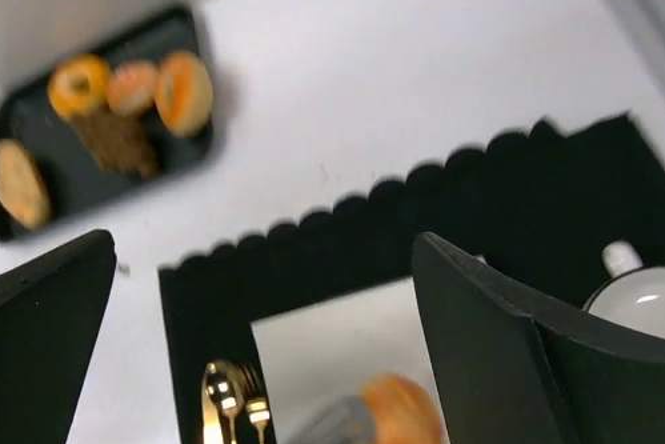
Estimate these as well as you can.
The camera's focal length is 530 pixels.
3 cm: is the brown pastry at (113,138) wider than that? Reply YES or NO.
YES.
Who's closer to the camera, the black tray at (24,118) or the brown pastry at (113,138)?
The brown pastry.
Estimate the real-world distance between the brown pastry at (113,138) and the black tray at (24,118).
Around 24.9 cm.
